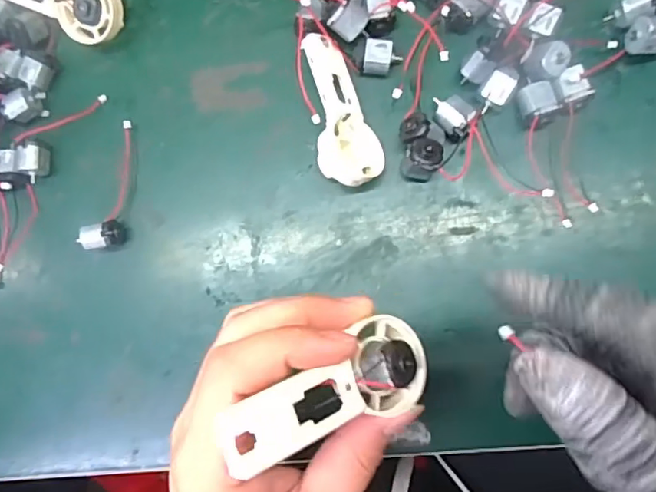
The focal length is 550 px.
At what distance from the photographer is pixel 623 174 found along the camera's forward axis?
0.33 m

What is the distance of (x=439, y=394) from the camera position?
32.9 centimetres

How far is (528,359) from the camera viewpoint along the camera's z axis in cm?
19.9

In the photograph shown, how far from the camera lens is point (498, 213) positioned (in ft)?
1.10

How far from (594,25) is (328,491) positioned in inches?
11.84

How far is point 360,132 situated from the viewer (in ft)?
1.09

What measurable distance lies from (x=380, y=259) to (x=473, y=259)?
0.06m

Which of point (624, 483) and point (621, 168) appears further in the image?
point (621, 168)

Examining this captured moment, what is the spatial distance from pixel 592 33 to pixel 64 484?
0.59 metres

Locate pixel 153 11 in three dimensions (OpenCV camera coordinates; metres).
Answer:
(-0.117, -0.156, 0.367)

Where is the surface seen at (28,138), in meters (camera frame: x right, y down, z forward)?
(-0.197, -0.070, 0.351)

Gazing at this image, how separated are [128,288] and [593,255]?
0.942ft

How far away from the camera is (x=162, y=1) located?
36.7 cm

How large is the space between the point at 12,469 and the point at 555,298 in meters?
0.35

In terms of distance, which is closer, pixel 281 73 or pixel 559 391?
pixel 559 391

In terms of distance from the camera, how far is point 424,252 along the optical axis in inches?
13.27

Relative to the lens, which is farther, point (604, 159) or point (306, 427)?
point (604, 159)

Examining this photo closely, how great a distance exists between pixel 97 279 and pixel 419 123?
226 millimetres

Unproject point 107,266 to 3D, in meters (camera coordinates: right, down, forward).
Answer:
(-0.145, 0.014, 0.352)

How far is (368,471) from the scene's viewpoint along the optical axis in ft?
0.75

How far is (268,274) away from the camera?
0.34m
